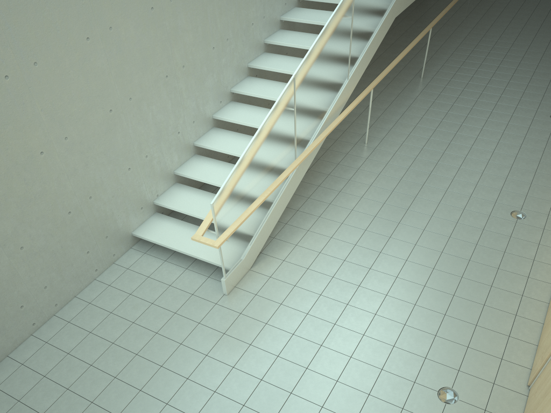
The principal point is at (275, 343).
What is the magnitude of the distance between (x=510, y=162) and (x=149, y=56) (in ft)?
16.6

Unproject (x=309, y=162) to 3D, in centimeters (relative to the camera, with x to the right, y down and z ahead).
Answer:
(42, -229, 578)

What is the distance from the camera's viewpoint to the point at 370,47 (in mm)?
6177

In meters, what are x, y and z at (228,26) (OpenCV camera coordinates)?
(-0.60, -4.08, 5.88)

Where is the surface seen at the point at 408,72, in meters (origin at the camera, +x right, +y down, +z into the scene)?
(2.54, -5.17, 8.73)

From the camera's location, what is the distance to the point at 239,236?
16.2 feet

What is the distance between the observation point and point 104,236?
17.4ft

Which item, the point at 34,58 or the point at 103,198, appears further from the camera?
the point at 103,198

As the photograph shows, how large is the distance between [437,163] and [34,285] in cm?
560

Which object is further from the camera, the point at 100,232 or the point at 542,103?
the point at 542,103

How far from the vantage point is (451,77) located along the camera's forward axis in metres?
8.51

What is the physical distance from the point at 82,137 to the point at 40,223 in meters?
0.96

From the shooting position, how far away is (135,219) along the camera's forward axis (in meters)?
5.65

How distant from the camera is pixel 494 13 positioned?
34.8ft

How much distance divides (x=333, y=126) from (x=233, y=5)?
2018mm

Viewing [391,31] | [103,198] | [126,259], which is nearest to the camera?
[103,198]

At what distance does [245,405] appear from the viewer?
422 centimetres

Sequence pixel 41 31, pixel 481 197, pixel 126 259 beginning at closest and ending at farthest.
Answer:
pixel 41 31
pixel 126 259
pixel 481 197

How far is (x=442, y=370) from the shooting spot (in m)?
4.36

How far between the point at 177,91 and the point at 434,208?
11.6ft

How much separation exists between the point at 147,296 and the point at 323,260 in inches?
82.1

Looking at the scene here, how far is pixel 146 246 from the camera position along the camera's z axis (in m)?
5.76

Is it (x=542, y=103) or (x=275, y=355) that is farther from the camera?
(x=542, y=103)
